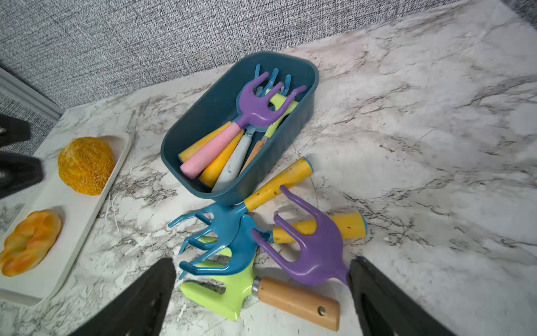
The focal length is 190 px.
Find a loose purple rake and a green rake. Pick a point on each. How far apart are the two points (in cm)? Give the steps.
Loose purple rake: pixel (316, 250), depth ≈ 19.7 cm
Green rake: pixel (232, 294), depth ≈ 21.1 cm
Offset across the image ≈ 10.5 cm
Depth offset = 21.1 - 19.7 = 1.4 cm
Total distance = √(offset across the image² + depth offset²) = √(10.5² + 1.4²) = 10.6 cm
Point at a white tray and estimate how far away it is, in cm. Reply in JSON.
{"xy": [81, 203], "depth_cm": 37.9}
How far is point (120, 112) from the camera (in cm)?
53.4
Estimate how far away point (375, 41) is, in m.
0.367
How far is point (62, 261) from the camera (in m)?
0.321
